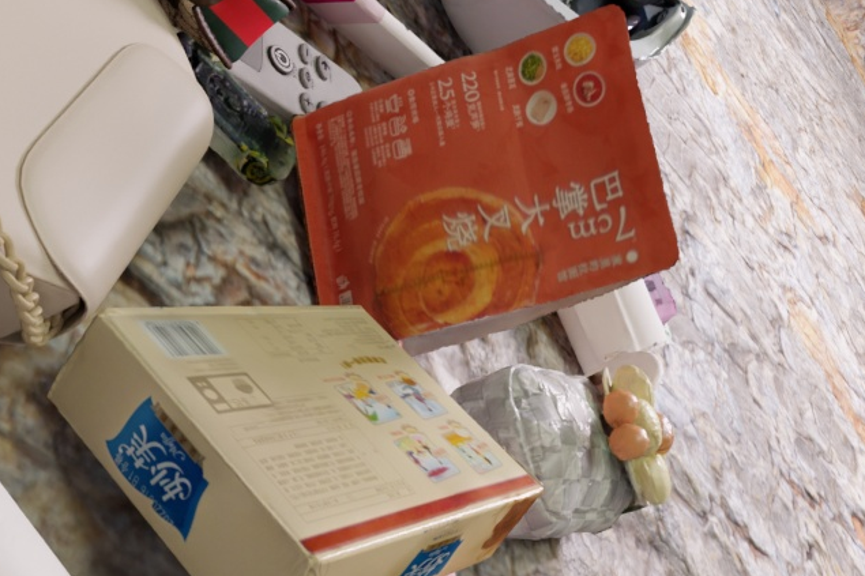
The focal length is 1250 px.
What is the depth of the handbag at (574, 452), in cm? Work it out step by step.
Edge pixels: (474, 420), (665, 420)
Actual size ≈ 12.4 cm
Size in pixels = 665 - 474 = 191 px
Depth = focal length × actual size / size in pixels = 1250 × 12.4 / 191 = 81.2 cm
